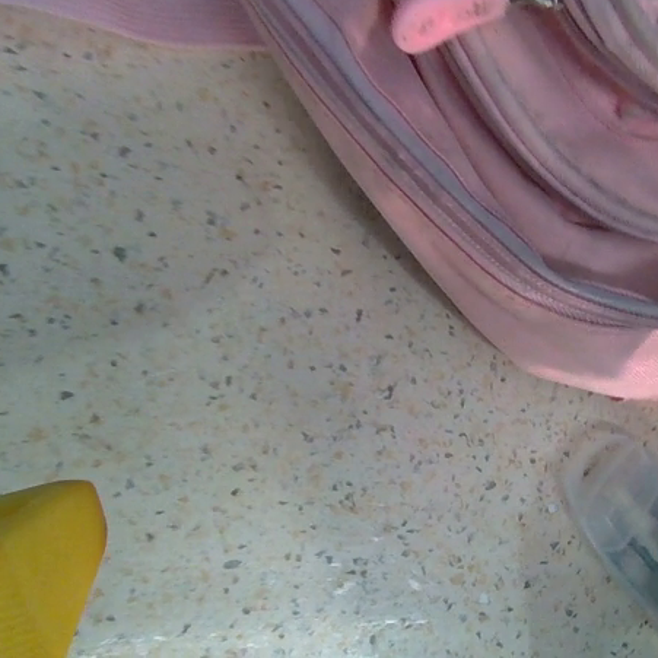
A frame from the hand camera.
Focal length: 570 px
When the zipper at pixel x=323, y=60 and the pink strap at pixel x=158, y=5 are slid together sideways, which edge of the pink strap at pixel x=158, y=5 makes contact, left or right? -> right
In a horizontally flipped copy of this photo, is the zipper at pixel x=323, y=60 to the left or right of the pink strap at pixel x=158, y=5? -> left
